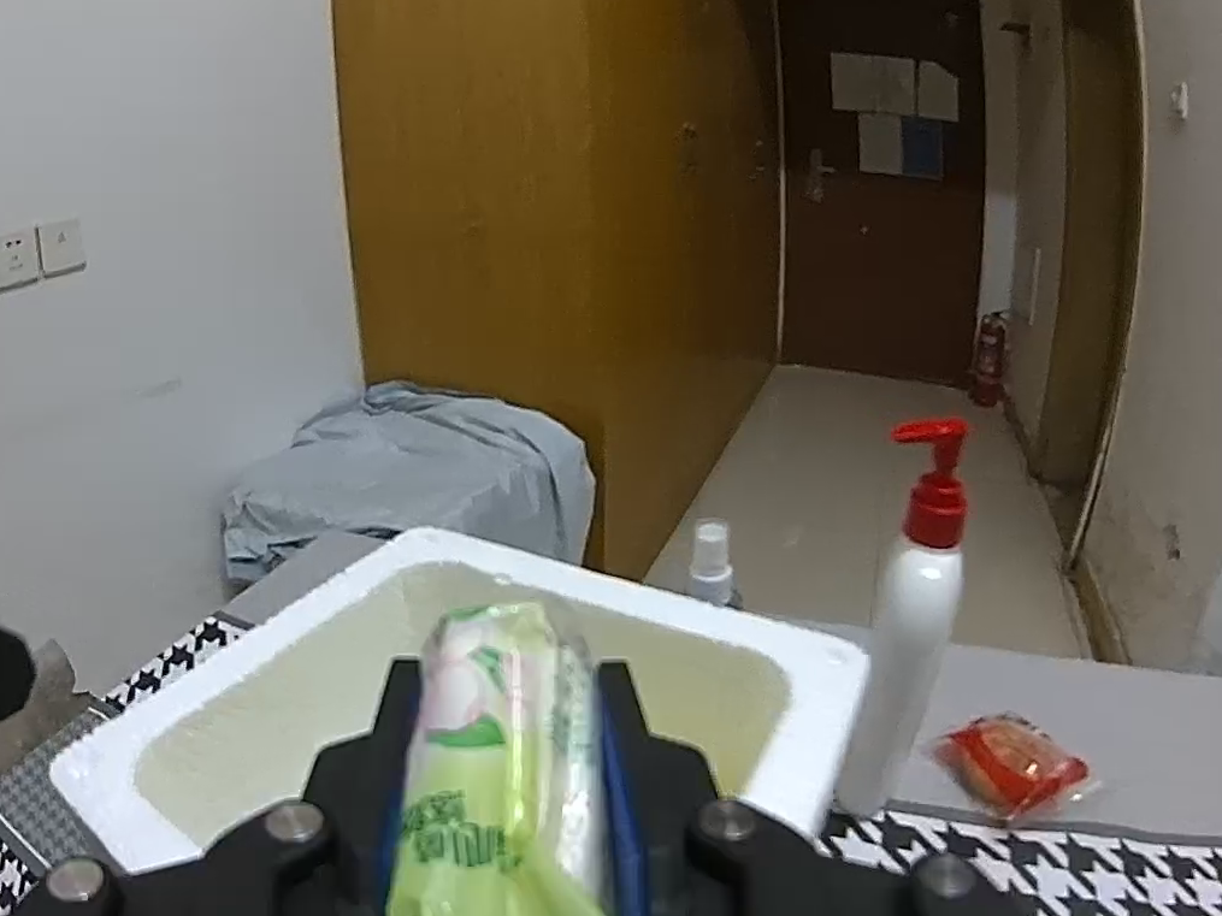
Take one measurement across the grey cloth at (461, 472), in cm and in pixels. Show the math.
True size ≈ 68.3 cm
Edges: (235, 487), (589, 465)
Apparent size = √((589 - 235)² + (487 - 465)²) = 355 px
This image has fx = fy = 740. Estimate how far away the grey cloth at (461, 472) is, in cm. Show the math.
Distance from the camera = focal length · true size / apparent size = 740 · 68.3 / 355 = 142.4 cm
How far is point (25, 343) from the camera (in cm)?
93.2
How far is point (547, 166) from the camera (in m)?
1.285
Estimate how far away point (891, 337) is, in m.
3.285
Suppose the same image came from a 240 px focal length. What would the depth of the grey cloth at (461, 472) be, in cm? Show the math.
Distance from the camera = focal length · true size / apparent size = 240 · 68.3 / 355 = 46.2 cm
